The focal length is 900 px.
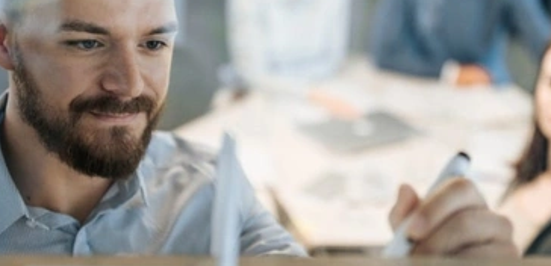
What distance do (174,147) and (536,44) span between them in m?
2.07

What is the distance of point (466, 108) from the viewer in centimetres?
249

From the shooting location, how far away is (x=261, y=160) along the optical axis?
1.95 metres

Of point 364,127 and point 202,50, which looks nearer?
point 202,50

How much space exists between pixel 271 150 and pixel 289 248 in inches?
46.5

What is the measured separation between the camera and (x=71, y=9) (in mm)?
704

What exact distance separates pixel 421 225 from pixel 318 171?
50.0 inches

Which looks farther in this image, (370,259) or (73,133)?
(73,133)

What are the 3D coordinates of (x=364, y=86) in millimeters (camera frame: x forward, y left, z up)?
(2558, -251, 131)

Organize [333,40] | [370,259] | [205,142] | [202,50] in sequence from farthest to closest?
[333,40] → [202,50] → [205,142] → [370,259]

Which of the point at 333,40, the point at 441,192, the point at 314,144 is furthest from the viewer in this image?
the point at 333,40

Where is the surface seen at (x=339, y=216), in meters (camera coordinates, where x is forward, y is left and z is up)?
(1.79, -0.13, -0.17)

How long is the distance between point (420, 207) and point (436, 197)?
0.02 m

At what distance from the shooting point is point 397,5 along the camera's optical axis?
114 inches

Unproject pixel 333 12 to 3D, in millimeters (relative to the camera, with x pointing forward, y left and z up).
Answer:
(2665, -172, 356)

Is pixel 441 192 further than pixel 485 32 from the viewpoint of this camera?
No

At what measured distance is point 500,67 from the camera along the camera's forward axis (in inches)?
110

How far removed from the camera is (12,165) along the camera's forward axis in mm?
819

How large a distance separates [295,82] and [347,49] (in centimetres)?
61

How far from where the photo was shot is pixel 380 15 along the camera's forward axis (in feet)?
9.70

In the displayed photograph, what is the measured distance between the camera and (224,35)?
2.43 metres

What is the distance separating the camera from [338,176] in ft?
6.50

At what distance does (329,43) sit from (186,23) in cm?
99
